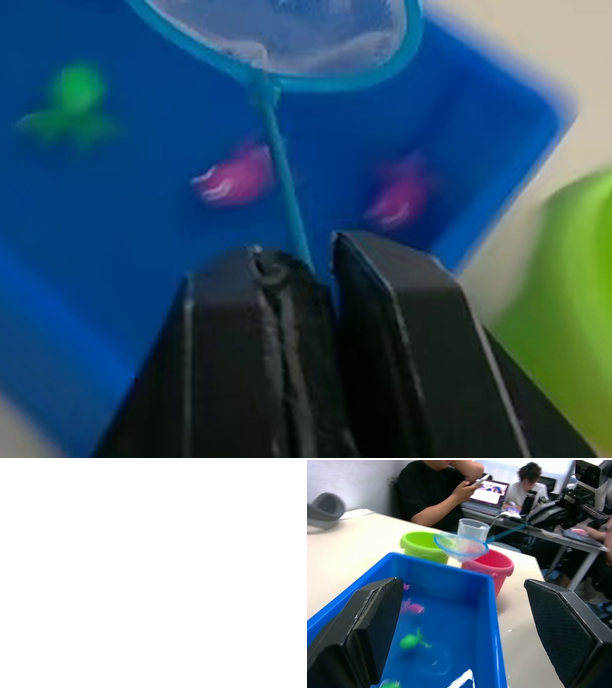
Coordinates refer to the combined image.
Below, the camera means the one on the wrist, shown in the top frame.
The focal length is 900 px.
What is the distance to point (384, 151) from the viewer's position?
373 millimetres

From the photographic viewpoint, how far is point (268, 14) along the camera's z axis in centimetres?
20.0

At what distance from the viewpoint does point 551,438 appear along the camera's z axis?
65 mm

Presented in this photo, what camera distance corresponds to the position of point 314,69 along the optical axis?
0.19 m

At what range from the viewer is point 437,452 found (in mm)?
61
